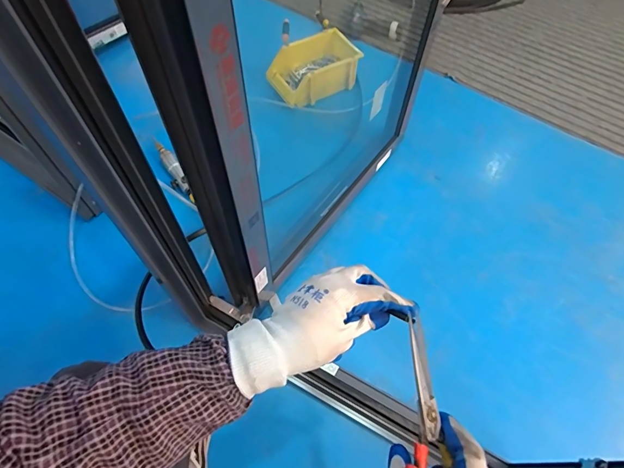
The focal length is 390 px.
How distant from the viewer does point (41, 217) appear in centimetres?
100.2

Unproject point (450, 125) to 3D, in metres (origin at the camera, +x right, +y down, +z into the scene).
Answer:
(0.414, -0.324, 1.162)

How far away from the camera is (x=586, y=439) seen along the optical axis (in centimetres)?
72.8

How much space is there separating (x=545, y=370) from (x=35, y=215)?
1278 millimetres

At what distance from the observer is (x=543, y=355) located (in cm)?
84.1

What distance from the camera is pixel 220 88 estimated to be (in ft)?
1.18

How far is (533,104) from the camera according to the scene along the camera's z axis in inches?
48.72

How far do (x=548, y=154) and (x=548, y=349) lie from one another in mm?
587

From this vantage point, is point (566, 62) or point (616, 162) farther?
point (566, 62)

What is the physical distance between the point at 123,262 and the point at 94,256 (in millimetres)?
86

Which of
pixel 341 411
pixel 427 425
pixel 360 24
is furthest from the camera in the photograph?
pixel 360 24

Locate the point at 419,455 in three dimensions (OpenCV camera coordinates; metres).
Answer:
(0.087, 0.179, 0.314)

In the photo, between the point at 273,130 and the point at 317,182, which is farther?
the point at 273,130

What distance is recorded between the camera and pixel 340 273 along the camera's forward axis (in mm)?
361

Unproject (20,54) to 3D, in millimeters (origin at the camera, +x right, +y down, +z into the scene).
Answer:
(-275, -169, 365)

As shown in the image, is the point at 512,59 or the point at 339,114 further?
the point at 512,59

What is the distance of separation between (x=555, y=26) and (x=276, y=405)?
1.60m

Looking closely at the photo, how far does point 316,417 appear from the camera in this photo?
2.464ft

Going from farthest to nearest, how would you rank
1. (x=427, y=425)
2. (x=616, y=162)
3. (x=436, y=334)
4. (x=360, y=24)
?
(x=360, y=24) > (x=616, y=162) > (x=436, y=334) > (x=427, y=425)

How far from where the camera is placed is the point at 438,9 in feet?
2.45

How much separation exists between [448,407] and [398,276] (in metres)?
0.29

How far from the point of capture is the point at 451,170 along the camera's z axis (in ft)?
3.53

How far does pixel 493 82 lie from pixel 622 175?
0.47 meters
